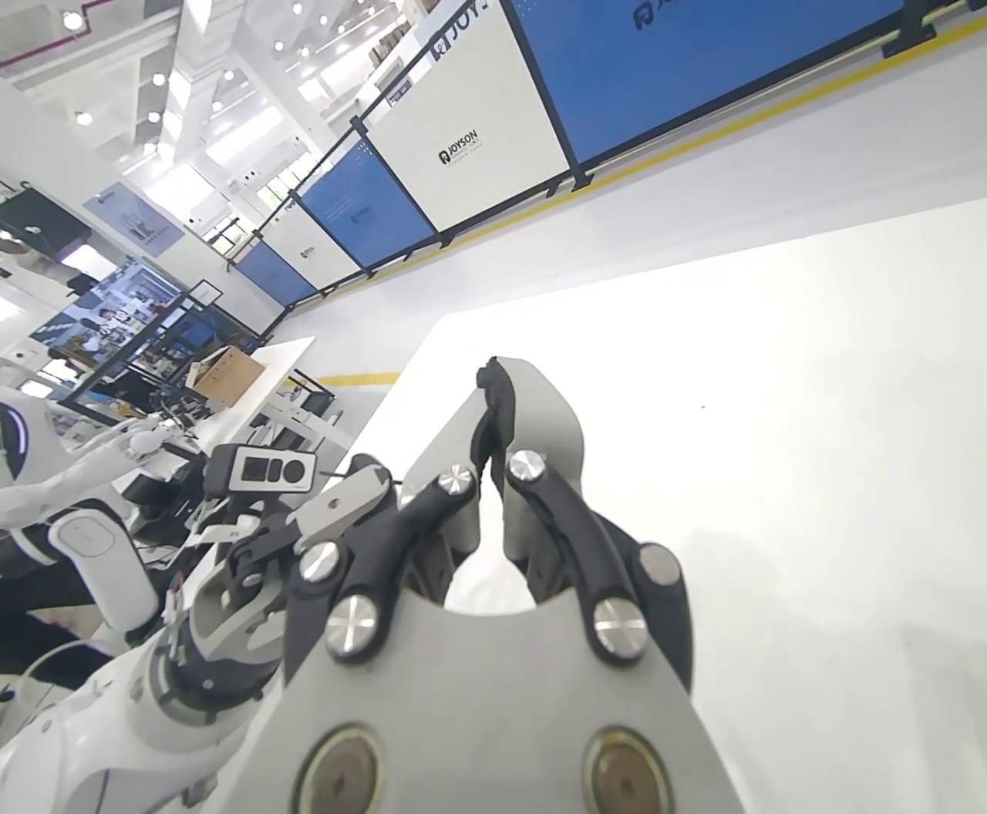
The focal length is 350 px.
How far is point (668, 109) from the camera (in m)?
1.90
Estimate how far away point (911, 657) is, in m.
0.18
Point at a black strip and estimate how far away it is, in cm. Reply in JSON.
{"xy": [581, 176], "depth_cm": 234.0}
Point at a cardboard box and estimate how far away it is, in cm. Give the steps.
Position in the image: (227, 371)
Endpoints: (207, 398), (239, 350)
Size in pixels = sqrt((239 - 207)^2 + (398 - 350)^2) = 58 px
Real size: about 22.5 cm
Distance = focal length * real size / size in pixels = 350 * 22.5 / 58 = 135.8 cm
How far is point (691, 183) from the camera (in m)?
1.71
